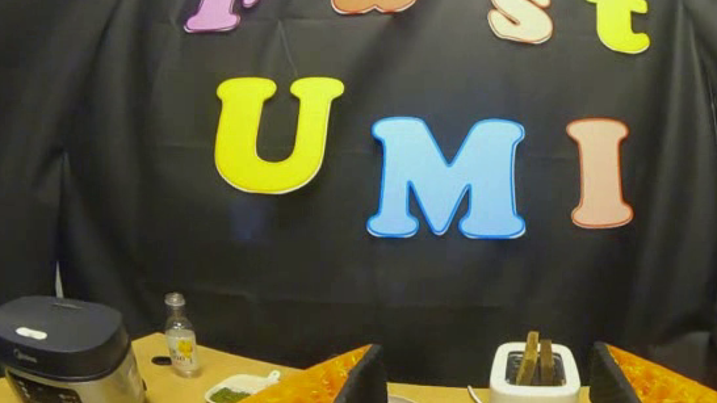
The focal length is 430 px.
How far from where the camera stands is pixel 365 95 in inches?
40.38

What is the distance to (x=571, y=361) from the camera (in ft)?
1.763

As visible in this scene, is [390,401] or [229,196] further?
[229,196]

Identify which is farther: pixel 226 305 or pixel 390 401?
pixel 226 305

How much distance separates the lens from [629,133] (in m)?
0.932

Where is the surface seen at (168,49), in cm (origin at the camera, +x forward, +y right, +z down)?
(110.9, -61.3, -48.5)

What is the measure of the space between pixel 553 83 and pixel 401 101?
0.409 metres

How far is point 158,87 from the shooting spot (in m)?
1.089

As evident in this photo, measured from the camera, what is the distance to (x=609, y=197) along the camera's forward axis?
918mm

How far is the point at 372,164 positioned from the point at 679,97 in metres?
0.880

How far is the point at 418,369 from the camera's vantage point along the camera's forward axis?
3.107 feet

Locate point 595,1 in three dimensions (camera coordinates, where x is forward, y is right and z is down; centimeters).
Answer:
(100.1, 68.2, -70.4)

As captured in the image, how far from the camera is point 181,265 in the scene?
1.021 meters

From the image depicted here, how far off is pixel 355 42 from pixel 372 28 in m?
0.067

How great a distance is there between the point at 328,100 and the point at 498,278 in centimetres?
63.5

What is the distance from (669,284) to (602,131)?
0.498 metres

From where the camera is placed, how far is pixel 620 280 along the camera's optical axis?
899 mm

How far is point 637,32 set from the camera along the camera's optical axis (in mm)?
976

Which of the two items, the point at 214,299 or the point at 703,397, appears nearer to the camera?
the point at 703,397

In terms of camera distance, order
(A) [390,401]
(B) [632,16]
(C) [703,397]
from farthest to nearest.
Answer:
(B) [632,16]
(A) [390,401]
(C) [703,397]

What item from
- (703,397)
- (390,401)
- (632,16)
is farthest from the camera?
(632,16)

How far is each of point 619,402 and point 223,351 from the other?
1.076 meters

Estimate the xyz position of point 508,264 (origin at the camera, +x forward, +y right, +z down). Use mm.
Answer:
(940, 348, 174)
